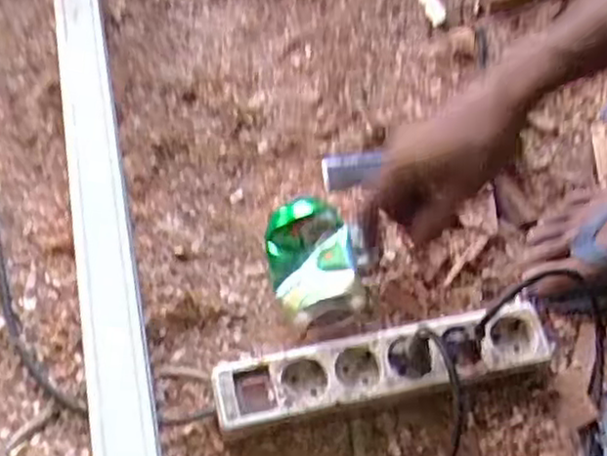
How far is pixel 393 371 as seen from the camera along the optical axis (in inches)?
23.55

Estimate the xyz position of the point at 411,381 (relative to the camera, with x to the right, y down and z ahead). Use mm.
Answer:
(86, 123, 588)

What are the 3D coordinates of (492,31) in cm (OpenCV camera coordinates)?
(20.8, -21.7, 81.1)

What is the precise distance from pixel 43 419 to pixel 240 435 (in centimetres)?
16.4

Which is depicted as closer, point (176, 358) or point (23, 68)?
point (176, 358)

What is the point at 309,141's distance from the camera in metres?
0.748

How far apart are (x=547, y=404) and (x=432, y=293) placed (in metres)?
0.133

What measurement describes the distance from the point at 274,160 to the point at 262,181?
0.080ft

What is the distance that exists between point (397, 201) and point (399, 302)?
18.6cm

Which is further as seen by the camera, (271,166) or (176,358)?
(271,166)

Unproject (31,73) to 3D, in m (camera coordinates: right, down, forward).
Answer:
(-0.294, -0.167, 0.785)

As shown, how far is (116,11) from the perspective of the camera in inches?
31.83

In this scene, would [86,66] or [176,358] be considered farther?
[86,66]

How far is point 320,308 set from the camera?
60.8cm

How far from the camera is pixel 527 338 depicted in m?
0.625

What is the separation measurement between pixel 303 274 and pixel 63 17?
0.401 metres

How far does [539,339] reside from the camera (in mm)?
620

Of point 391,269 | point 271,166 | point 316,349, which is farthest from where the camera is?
point 271,166

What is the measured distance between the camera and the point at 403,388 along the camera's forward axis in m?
0.585

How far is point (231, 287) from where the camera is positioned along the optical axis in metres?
0.663

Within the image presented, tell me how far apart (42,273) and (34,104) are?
0.676 ft

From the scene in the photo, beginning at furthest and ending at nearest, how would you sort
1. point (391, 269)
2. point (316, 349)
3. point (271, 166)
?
1. point (271, 166)
2. point (391, 269)
3. point (316, 349)

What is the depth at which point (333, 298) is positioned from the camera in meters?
0.606
